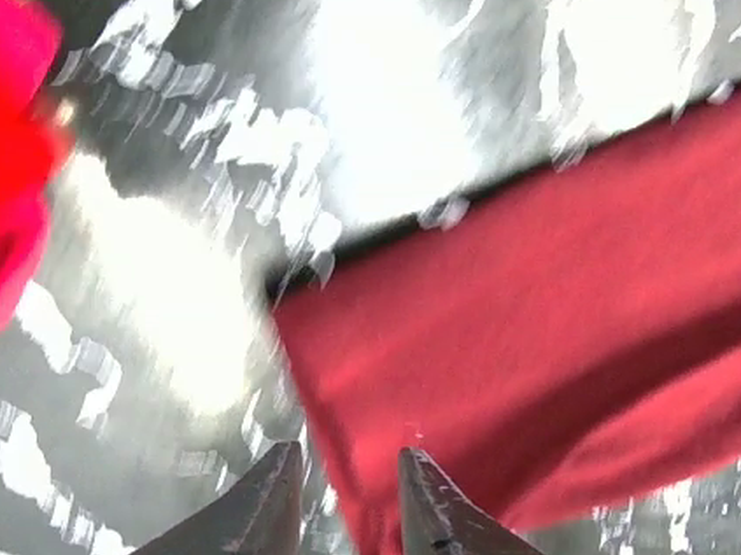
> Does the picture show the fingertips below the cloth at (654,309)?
Yes.
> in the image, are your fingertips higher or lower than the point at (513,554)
In the image, the fingertips appear higher than the point at (513,554).
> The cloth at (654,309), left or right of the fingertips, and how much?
12.4 cm to the right.
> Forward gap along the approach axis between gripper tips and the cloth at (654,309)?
I'd say 12.1 cm.
